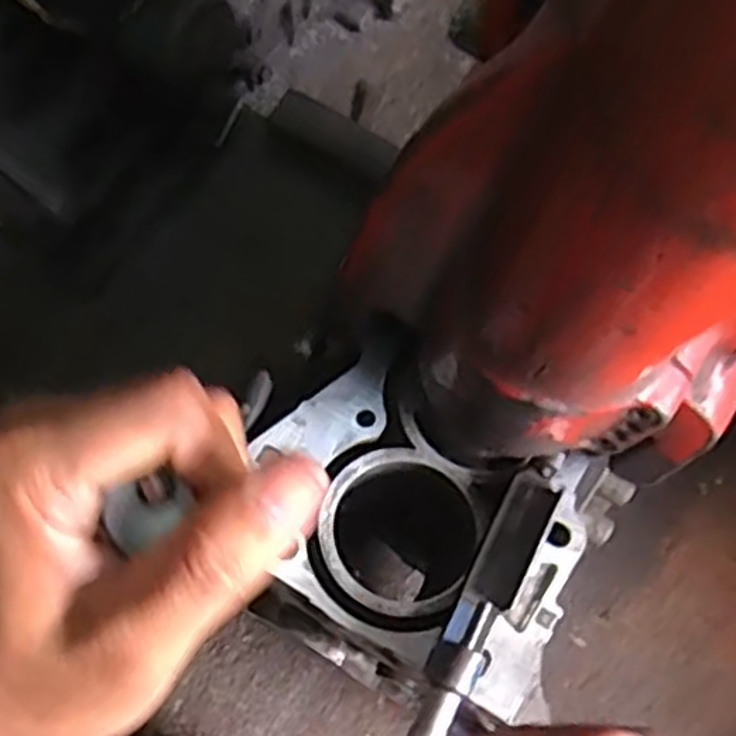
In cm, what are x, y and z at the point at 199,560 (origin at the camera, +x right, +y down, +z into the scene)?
(-3.6, 4.1, 18.5)

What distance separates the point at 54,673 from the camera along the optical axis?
0.19m

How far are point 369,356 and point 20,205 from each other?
362mm

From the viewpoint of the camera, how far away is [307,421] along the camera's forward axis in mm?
482

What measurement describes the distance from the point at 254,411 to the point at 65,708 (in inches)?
11.62

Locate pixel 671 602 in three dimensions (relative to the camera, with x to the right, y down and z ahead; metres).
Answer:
(0.243, 0.197, 0.765)

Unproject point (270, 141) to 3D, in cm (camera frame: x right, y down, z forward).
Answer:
(-9.1, -19.0, 81.7)

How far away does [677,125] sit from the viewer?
0.750ft

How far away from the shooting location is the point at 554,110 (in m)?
0.27

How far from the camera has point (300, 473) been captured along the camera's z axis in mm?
191

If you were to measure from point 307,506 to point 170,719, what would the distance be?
0.56 metres

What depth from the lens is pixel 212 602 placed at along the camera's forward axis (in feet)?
0.61

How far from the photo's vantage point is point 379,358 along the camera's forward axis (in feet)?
1.62

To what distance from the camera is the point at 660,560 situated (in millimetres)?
774

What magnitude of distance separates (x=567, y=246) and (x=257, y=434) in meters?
0.23

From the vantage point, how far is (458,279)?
1.205 feet
